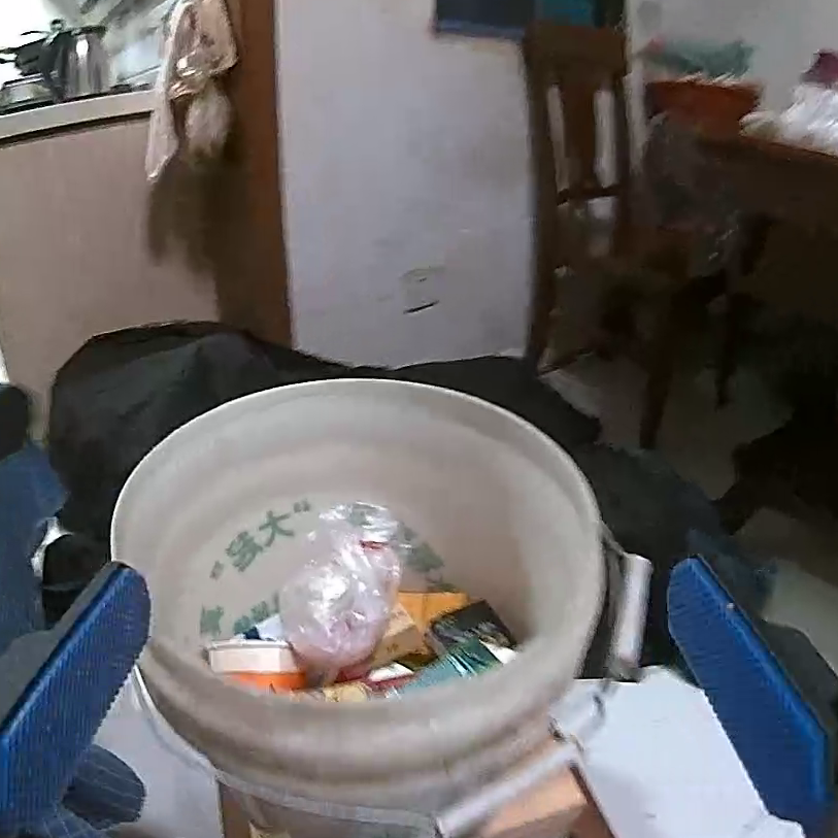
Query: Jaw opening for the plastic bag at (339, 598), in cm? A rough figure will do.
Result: 6 centimetres.
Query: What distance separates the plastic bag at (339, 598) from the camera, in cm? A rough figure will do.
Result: 35 centimetres.
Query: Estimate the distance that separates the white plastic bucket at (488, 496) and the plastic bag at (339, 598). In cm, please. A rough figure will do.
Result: 11 centimetres.
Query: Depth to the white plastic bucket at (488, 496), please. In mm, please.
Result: 392 millimetres.
